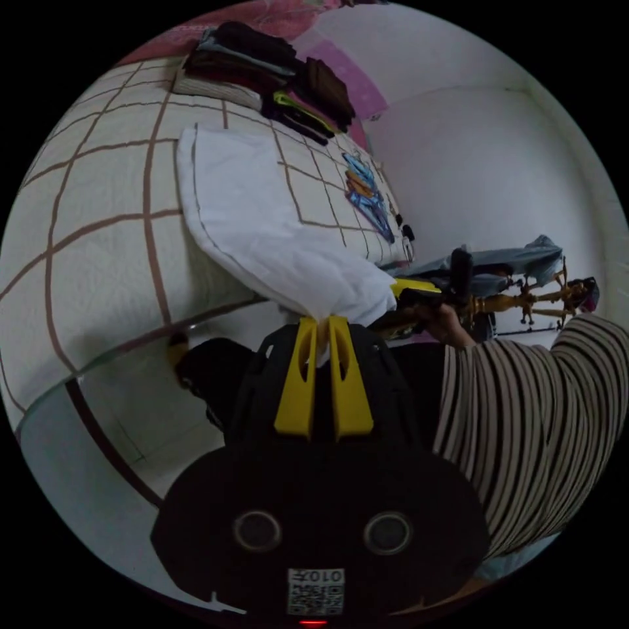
[request] How far off is the spot at (419,214) from whoever took this picture?
[reply] 65.3in
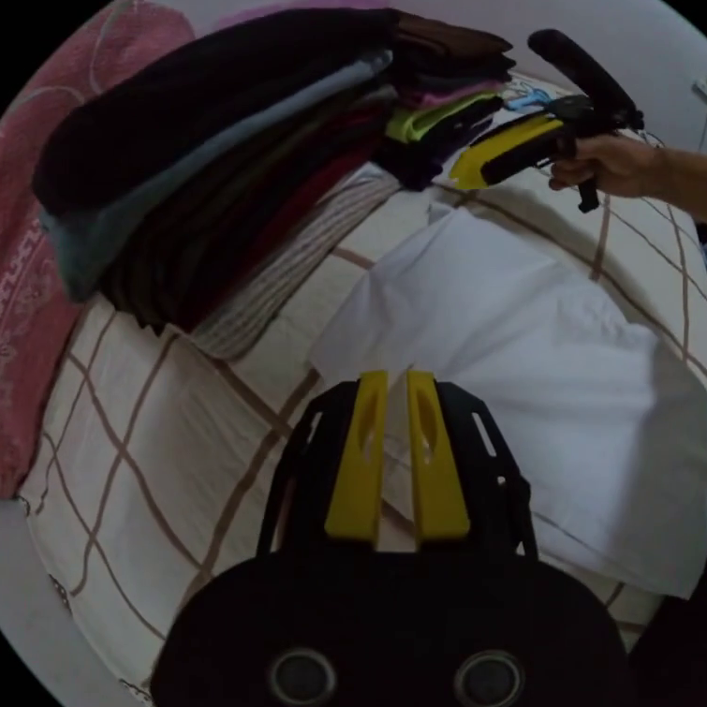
[request] How far off is the spot at (202,500) from whoever took this picture?
[reply] 10.6in
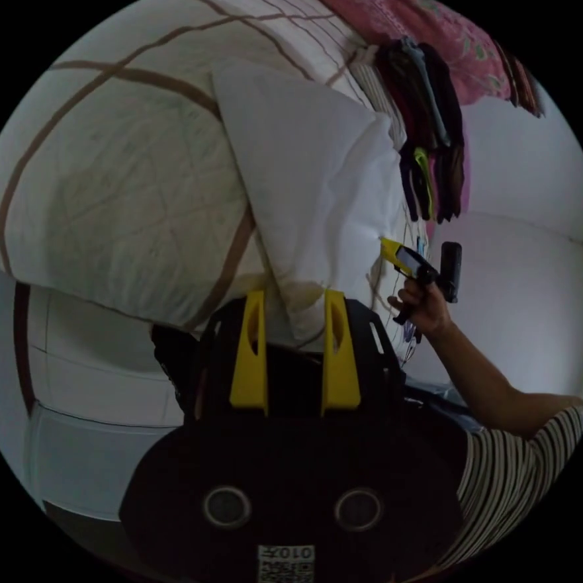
[request] How far off is the spot at (380,292) from whoever took this picture?
[reply] 21.2in
